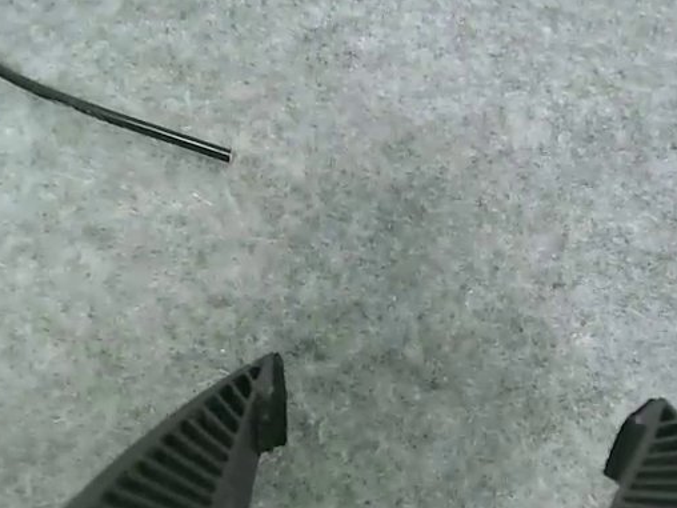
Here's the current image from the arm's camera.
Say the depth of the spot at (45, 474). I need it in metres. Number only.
0.142
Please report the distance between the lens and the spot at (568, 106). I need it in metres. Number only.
0.226
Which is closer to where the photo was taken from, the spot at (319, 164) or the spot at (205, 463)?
spot at (205, 463)
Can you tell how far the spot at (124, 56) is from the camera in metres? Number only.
0.193
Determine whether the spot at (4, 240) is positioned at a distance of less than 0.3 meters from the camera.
Yes.
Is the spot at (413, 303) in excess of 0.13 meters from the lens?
Yes.
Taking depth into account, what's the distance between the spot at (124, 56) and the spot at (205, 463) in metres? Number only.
0.145
